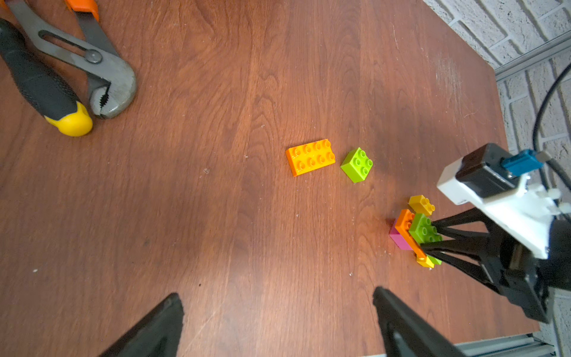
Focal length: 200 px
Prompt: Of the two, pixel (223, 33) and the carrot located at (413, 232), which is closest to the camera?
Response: pixel (223, 33)

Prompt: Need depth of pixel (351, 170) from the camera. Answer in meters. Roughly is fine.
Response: 0.27 m

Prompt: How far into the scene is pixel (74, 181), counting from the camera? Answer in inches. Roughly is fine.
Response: 6 in

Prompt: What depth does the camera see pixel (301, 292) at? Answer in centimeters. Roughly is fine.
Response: 22 cm

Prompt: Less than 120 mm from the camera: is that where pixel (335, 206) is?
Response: no

